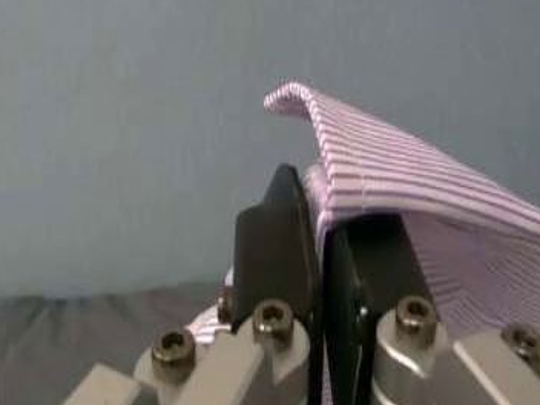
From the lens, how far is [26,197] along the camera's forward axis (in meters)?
0.563

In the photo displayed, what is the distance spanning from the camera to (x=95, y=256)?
59.3 cm

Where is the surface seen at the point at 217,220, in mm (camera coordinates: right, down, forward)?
(-60, 15, 562)

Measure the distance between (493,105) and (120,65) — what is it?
0.364 metres

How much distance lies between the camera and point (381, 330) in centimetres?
9.4

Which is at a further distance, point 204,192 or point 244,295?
point 204,192

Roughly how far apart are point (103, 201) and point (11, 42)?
155 millimetres

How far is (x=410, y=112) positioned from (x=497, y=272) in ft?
1.188

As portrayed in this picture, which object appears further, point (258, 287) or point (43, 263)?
point (43, 263)

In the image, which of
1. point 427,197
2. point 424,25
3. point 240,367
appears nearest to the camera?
point 240,367

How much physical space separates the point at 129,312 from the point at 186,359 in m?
0.504

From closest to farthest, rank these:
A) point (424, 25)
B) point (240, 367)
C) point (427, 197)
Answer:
1. point (240, 367)
2. point (427, 197)
3. point (424, 25)

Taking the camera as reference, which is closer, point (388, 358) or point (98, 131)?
point (388, 358)

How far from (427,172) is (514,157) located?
432 mm

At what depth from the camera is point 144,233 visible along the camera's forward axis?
574mm

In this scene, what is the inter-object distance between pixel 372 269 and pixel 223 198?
449 mm

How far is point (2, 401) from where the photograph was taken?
1.608 ft

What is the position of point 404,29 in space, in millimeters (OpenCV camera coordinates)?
(122, -118, 458)

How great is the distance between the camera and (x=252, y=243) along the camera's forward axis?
11.4 centimetres

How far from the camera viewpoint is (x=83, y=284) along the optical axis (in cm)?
61.2

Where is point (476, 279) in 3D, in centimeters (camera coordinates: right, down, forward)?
(6.1, 1.7, 14.8)

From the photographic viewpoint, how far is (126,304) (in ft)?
1.913

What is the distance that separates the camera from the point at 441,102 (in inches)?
19.19
